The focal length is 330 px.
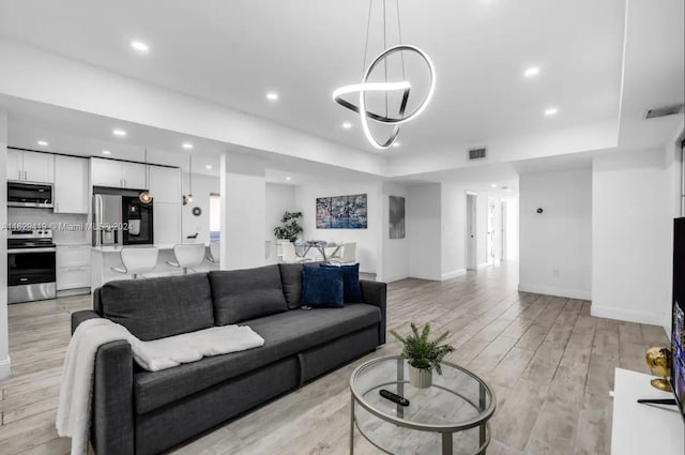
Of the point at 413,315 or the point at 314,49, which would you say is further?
the point at 413,315

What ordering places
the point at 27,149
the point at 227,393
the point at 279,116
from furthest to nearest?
the point at 27,149
the point at 279,116
the point at 227,393

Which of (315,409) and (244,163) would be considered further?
(244,163)

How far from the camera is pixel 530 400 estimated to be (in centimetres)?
242

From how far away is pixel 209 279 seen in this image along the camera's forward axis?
2.76m

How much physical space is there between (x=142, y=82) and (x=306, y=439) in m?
3.48

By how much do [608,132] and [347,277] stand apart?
12.8 ft

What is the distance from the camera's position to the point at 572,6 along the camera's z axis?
7.01 ft

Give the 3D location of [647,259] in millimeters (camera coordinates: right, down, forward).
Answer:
(4016, 423, 4332)

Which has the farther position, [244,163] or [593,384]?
[244,163]

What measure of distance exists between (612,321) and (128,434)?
5457 mm

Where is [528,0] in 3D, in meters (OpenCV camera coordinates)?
(1.18, -1.44, 2.09)

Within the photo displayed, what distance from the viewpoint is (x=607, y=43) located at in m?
2.54

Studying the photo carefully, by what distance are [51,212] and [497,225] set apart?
11735 millimetres

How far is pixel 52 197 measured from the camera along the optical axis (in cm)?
581

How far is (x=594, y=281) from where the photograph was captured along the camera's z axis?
15.5 feet

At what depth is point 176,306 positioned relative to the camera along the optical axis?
2463 millimetres

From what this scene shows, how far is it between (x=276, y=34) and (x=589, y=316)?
208 inches

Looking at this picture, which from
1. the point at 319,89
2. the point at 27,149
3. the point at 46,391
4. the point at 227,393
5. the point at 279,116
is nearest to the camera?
the point at 227,393

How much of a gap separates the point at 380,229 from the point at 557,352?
162 inches

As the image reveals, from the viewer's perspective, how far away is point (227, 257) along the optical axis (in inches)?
169

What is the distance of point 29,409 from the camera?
2303mm

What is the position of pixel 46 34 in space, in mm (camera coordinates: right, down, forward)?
(-2249, -1464, 2496)
